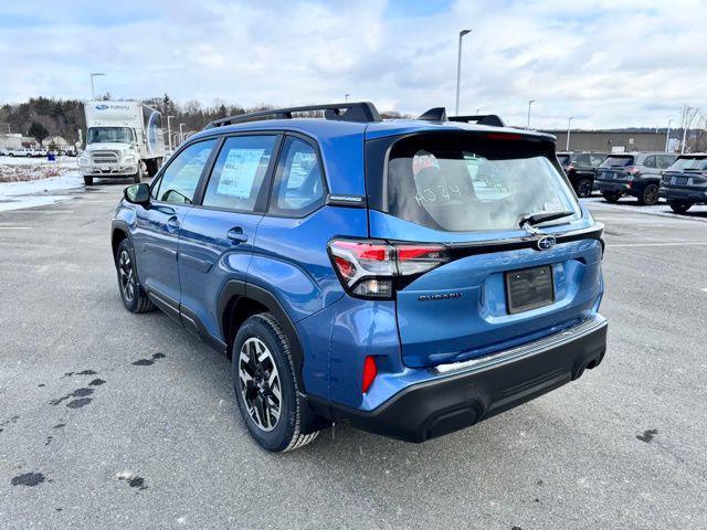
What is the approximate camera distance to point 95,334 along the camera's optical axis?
4.76 meters

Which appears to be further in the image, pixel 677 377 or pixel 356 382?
pixel 677 377

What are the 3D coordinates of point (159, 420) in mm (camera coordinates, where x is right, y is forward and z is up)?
(-1191, 3258, -953)

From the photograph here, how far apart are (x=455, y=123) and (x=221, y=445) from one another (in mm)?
2240

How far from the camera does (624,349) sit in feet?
14.7

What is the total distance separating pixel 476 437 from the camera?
121 inches

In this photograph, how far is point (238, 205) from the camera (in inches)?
125

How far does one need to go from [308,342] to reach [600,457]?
175 centimetres

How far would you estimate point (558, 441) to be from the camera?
3.06 meters

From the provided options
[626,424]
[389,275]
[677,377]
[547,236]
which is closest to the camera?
[389,275]

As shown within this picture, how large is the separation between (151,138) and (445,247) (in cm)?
2914

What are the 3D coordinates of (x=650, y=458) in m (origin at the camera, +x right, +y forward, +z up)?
(1.61, 2.88, -1.05)

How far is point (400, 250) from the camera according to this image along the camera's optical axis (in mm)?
2207

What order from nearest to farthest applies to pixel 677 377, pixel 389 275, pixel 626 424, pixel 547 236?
pixel 389 275 < pixel 547 236 < pixel 626 424 < pixel 677 377

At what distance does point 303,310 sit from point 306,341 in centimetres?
14

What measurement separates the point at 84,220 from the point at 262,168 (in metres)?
11.1

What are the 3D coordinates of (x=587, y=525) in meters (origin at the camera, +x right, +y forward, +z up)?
(1.04, 2.37, -1.16)

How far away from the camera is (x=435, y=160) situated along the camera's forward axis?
253cm

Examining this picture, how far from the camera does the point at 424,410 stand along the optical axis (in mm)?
2213

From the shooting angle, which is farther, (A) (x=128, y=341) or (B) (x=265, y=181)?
(A) (x=128, y=341)

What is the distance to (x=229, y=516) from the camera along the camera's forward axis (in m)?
2.42

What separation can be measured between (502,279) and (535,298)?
11.4 inches
